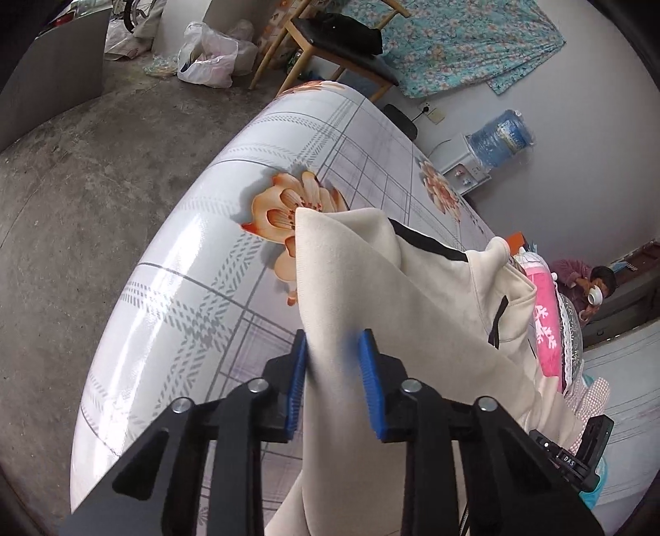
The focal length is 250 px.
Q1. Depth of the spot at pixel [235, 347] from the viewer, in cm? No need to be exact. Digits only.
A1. 11

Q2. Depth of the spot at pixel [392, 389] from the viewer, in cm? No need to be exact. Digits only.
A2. 8

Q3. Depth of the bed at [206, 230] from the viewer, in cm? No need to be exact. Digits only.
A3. 12

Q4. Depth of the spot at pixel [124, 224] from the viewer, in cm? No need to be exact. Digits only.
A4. 46

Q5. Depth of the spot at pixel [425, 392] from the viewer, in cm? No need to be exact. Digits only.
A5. 7

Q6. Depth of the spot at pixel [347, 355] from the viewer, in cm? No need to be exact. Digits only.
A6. 11

